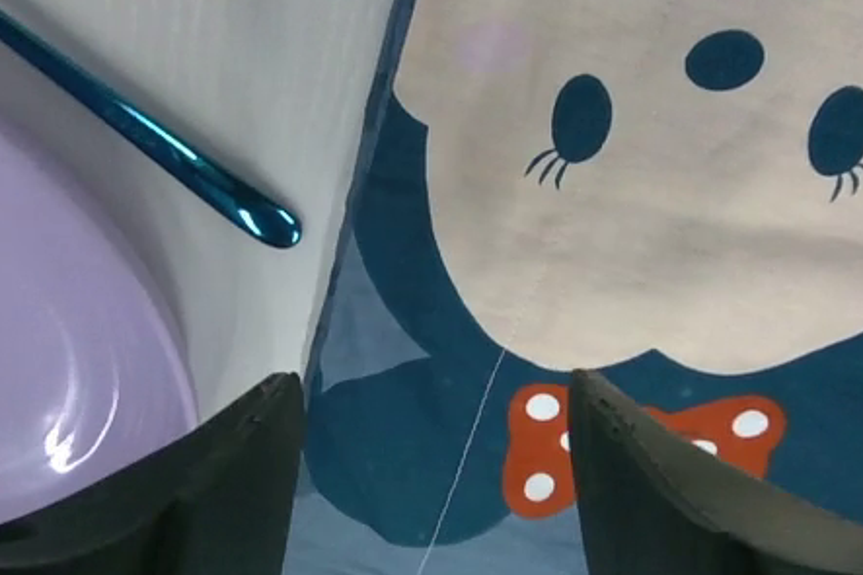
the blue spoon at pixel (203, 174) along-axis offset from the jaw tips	1.9 inches.
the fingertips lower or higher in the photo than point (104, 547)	Higher.
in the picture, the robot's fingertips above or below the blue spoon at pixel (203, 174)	Below.
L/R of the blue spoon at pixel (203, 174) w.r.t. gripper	Left.
